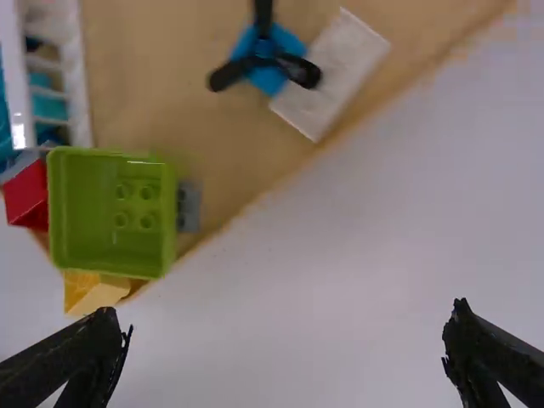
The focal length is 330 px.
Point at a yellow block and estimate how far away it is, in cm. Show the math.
Position in the image: (98, 291)
Edges: (65, 293), (127, 293)
Apparent span = 127 - 65 = 62 px
Physical span: about 3.6 cm
Distance = focal length * physical span / apparent span = 330 * 3.6 / 62 = 19.2 cm
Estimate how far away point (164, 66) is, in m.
0.200
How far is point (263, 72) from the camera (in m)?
0.174
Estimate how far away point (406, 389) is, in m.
0.209
